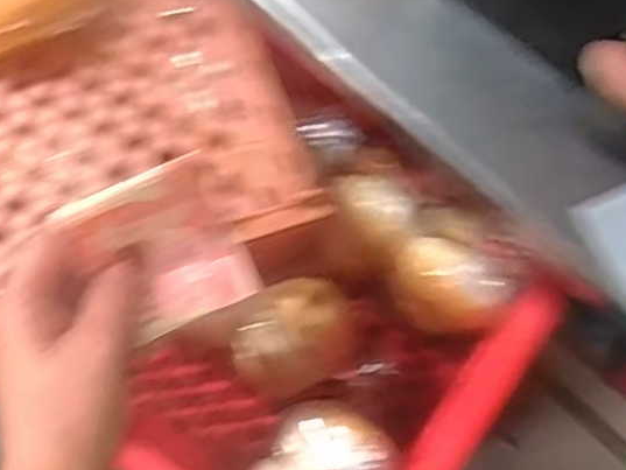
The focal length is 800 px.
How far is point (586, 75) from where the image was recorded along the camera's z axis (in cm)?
43.4

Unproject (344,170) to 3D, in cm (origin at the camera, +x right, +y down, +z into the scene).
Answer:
(2.4, -5.2, 64.8)

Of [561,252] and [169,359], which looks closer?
[561,252]

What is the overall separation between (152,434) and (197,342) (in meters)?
0.093

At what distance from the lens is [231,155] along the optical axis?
0.608m

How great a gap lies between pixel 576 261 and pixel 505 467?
32.28 inches

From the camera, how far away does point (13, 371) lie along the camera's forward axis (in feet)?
1.011

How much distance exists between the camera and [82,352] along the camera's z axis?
0.315 meters

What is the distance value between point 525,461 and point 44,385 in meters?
1.024

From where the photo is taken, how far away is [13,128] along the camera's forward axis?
1.975ft

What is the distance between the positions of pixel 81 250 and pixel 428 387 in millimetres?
491

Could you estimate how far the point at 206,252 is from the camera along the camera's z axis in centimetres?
36.8

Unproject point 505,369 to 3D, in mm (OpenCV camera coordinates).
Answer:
(131, 92, 556)

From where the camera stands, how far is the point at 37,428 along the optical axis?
29.8 cm

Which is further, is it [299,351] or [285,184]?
[299,351]

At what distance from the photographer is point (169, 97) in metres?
0.615

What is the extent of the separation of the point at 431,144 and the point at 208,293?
0.635ft

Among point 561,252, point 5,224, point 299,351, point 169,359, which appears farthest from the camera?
point 169,359

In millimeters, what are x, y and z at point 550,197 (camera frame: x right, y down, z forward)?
(141, -22, 486)

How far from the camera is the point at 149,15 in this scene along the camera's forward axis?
0.636 meters

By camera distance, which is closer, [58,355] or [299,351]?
[58,355]

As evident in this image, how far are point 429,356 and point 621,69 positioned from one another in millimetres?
398

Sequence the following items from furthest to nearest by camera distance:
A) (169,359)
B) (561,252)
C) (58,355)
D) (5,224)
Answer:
(169,359), (5,224), (561,252), (58,355)
